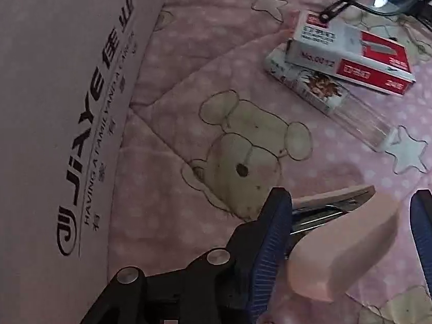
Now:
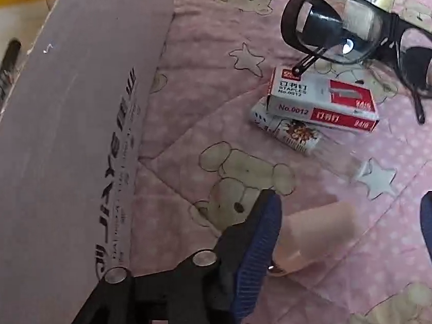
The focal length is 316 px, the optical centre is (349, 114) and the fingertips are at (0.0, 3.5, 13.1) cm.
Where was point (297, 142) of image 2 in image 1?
[318, 97]
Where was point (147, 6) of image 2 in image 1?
out of view
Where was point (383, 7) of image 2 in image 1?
out of view
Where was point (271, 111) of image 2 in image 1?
[291, 59]
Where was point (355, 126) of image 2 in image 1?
[387, 86]
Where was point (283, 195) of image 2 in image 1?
[297, 161]
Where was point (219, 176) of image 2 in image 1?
[222, 130]
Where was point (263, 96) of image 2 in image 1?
[282, 41]
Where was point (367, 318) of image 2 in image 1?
[380, 312]
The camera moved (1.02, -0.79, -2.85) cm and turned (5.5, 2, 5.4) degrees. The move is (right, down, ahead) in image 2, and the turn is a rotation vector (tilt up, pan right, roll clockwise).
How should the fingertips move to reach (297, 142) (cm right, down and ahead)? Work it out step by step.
Match in image 1: (318, 97)
Lens distortion: small
Without the rotation = (318, 97) rotated by (-5.5, -2, -5.4) degrees = (307, 131)
Shift in y = 131 - 142 = -11 px
Pixels from centre = 131 - 114 = 17 px
Depth = (focal length * move down - pixels from centre * move ahead) / shift = (316 * (-0.79) - 17 * (-2.85)) / (-11) = (-249.64 - (-48.45)) / (-11) = -201.19 / (-11) = 18.3 cm
Right of the camera = (x - centre x) * depth / focal length = (297 - 349) * 18.3 / 316 = -3.0 cm
Down from the camera = (y - centre y) * depth / focal length = (142 - 114) * 18.3 / 316 = 1.6 cm
Offset = (right, down, depth) - fingertips = (-3.0, 1.6, 18.3) - (0.0, 3.5, 13.1) = (-3.0, -1.9, 5.2) cm
Between the fingers? no
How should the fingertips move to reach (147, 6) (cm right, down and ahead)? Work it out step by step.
Match in image 1: out of view, so can't triangulate
Depth ~ 14.9 cm
Right of the camera ~ -11.8 cm
Down from the camera ~ -6.3 cm
Offset = (right, down, depth) - fingertips = (-11.8, -6.3, 14.9) - (0.0, 3.5, 13.1) = (-11.8, -9.8, 1.8) cm
Between the fingers? no
